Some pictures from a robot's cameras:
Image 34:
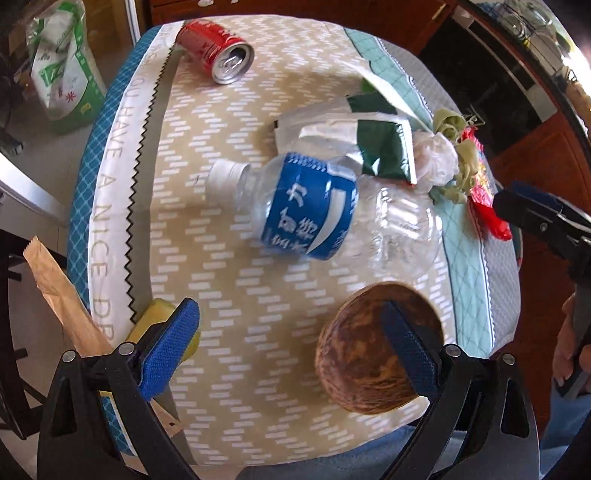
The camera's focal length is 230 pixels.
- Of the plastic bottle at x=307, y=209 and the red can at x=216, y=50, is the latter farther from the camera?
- Yes.
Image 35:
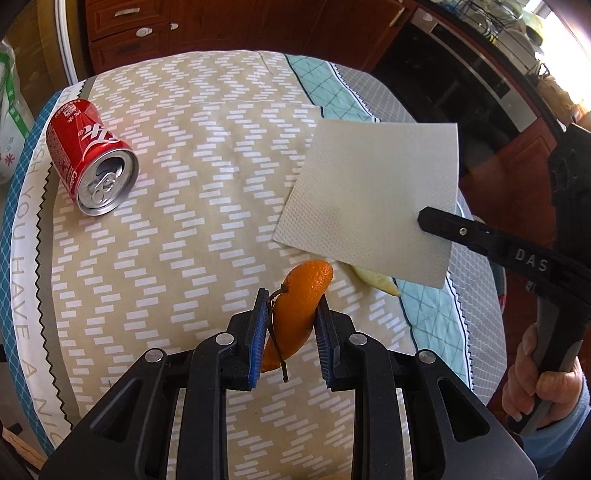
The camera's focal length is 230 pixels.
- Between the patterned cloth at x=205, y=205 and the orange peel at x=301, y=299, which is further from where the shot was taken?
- The patterned cloth.
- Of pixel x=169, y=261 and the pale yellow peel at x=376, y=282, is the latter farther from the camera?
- Yes.
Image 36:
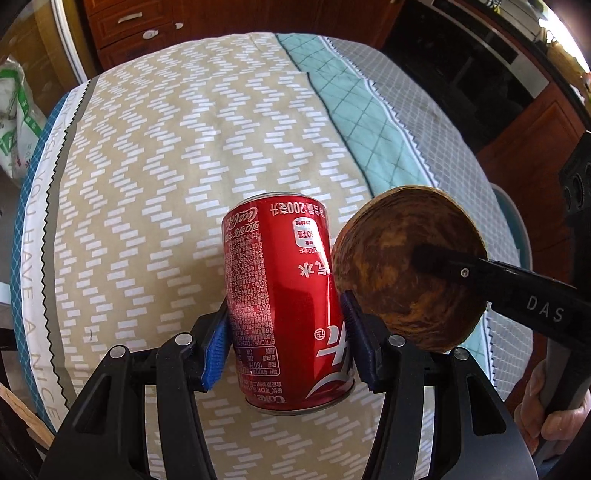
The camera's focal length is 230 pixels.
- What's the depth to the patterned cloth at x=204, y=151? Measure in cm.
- ~15.9 centimeters.
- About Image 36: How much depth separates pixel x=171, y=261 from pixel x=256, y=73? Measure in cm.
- ~7.1 centimeters.
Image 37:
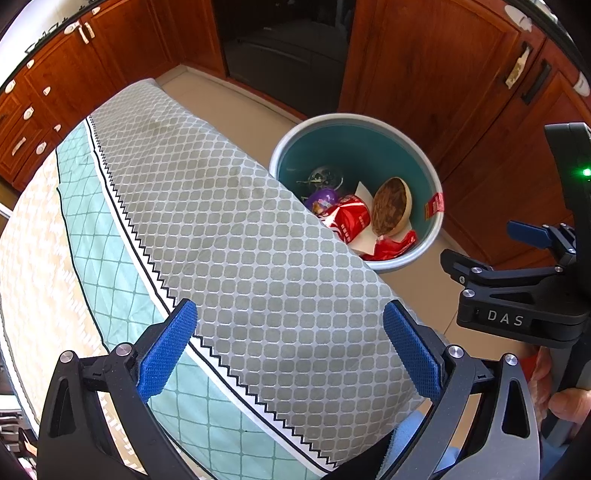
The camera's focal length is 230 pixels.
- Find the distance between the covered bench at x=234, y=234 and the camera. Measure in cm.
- ~17.9 centimeters.
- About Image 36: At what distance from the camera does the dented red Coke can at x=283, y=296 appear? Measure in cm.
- ~8.0 centimeters.
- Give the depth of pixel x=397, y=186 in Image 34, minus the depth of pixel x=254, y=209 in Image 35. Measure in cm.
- 3.0 centimeters.
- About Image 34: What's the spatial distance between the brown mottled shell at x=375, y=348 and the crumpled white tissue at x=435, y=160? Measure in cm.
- ~17.8 centimeters.
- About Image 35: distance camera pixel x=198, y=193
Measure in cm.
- ~15.5 centimeters.
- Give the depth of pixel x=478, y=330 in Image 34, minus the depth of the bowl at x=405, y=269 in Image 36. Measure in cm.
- 7.9 centimeters.
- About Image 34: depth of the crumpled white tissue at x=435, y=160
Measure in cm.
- ~18.3 centimeters.
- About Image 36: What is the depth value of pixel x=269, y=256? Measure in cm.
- ~8.4 centimeters.
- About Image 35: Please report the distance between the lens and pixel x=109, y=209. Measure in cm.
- ~12.3 centimeters.
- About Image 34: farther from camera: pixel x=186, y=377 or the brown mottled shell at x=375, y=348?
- The brown mottled shell at x=375, y=348.
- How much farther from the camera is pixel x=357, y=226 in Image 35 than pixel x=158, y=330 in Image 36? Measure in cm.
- 5.1 centimeters.
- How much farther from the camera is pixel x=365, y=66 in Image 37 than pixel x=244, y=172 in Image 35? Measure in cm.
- 24.3 centimeters.
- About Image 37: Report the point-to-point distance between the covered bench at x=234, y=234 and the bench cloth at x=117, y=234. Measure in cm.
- ~12.4 centimeters.
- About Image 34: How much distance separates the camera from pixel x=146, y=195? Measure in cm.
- ~15.5 centimeters.
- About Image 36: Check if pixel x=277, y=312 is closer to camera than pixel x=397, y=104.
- Yes.
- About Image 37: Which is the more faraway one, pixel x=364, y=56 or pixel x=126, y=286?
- Pixel x=364, y=56.
